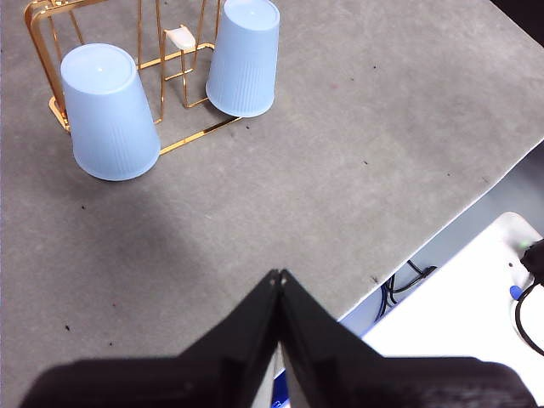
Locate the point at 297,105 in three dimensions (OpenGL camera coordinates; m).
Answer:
(0.026, 0.139, -0.543)

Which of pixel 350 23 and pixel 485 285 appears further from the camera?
pixel 350 23

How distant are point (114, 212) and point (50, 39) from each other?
268mm

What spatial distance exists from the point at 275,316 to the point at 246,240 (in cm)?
32.5

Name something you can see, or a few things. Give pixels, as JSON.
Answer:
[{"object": "rack", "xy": [59, 113]}]

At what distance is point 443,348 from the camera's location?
1.412 feet

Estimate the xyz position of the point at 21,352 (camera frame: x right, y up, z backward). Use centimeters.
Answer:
(-22.8, -13.2, -34.4)

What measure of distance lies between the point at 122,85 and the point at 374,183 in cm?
32.8

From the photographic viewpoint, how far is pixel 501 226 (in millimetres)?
527

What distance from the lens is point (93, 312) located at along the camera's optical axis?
37.1 centimetres

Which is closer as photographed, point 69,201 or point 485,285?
point 69,201

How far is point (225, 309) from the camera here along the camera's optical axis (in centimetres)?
39.5

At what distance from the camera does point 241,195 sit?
459mm

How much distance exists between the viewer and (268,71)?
430 mm

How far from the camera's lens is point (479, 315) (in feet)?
1.504

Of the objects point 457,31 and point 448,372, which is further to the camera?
point 457,31

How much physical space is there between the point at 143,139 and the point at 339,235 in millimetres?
244

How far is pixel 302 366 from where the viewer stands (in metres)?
0.084
